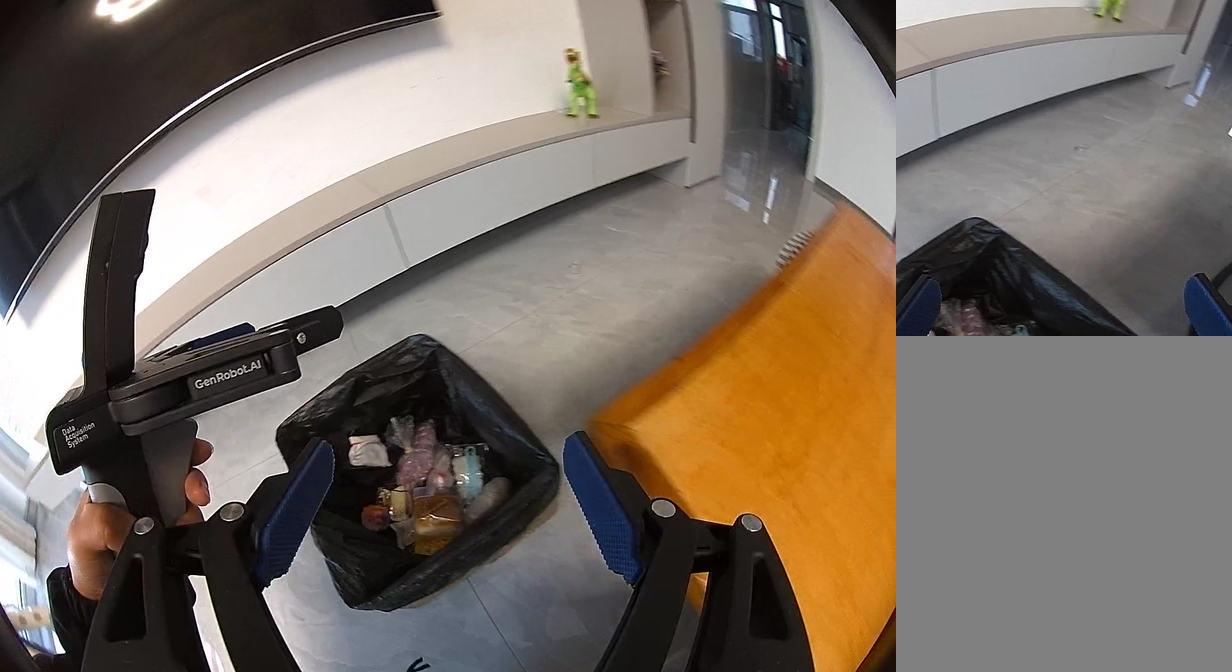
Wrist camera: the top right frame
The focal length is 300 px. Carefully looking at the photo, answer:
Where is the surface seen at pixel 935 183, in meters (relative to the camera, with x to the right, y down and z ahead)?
(-0.351, 0.036, 0.768)

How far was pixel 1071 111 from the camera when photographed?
1.147 metres

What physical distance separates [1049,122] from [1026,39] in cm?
42.0

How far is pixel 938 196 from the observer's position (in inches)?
29.06

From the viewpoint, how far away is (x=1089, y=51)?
864 mm

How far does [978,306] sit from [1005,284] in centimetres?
10.3

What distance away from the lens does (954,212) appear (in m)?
0.713

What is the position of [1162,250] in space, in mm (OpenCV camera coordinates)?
(265, 215, 752)

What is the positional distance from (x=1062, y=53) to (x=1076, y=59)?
7.2cm

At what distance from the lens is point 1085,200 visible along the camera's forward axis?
825 millimetres

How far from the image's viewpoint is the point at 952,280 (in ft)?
1.392

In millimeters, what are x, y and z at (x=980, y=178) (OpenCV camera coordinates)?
(-232, 25, 814)

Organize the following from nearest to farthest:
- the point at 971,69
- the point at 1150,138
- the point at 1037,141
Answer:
the point at 971,69
the point at 1037,141
the point at 1150,138

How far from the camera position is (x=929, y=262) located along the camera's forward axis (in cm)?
38.2

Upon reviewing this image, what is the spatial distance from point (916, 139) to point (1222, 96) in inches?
70.82

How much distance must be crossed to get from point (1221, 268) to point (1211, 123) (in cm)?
85.8

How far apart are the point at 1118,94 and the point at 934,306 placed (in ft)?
4.385

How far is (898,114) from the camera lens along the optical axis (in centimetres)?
53.0

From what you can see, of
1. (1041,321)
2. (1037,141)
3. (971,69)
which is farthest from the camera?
(1037,141)

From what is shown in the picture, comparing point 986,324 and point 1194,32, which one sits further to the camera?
point 1194,32

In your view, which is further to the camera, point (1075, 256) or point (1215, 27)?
point (1215, 27)

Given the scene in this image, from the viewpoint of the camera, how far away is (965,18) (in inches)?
29.57
